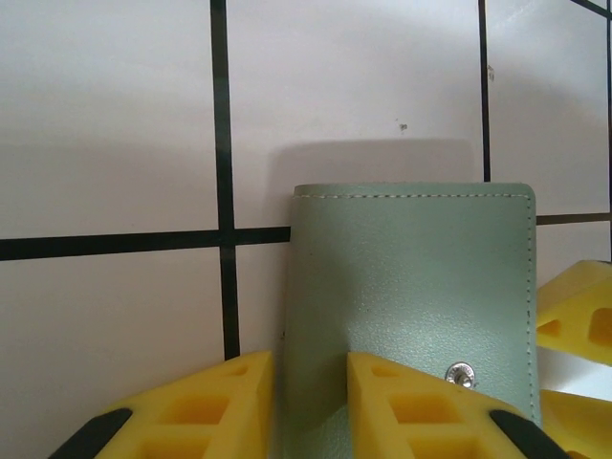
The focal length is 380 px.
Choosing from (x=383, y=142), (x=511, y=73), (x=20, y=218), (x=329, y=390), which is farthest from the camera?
(x=511, y=73)

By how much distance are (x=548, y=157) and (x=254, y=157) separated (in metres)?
0.135

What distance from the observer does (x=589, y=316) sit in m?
0.105

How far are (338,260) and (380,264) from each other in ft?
0.035

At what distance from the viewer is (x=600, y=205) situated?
0.600 feet

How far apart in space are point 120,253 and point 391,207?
6.3 centimetres

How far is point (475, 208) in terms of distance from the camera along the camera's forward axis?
0.333ft

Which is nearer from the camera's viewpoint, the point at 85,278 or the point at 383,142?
the point at 85,278

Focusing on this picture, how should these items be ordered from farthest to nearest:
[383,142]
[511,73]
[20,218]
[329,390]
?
[511,73] > [383,142] > [329,390] > [20,218]

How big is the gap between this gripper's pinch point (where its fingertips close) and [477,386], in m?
0.047

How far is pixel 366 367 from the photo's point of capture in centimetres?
8.0

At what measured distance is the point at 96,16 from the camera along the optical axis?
77mm

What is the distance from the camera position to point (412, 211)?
0.316 ft

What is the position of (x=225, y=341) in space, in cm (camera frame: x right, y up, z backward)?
(-1.9, -2.6, -9.0)

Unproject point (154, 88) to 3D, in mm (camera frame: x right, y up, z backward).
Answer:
(-33, 31, -82)

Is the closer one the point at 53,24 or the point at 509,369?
the point at 53,24

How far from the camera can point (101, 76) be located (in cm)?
7.7

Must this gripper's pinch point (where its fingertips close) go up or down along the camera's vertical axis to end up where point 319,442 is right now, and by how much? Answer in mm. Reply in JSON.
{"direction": "down", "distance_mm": 17}

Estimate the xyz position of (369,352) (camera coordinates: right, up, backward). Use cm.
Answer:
(1.6, -3.0, -9.4)

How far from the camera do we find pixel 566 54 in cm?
16.7

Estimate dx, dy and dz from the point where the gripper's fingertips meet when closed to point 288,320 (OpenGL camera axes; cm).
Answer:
(-0.5, 1.2, -0.1)

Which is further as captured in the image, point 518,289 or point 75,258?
point 518,289

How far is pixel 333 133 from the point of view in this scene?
105mm

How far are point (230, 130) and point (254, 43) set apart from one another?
0.92 inches

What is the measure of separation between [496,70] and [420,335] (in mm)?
108

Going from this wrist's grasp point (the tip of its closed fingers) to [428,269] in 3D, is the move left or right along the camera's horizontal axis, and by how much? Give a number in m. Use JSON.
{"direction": "right", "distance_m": 0.031}

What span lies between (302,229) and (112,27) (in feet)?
0.195
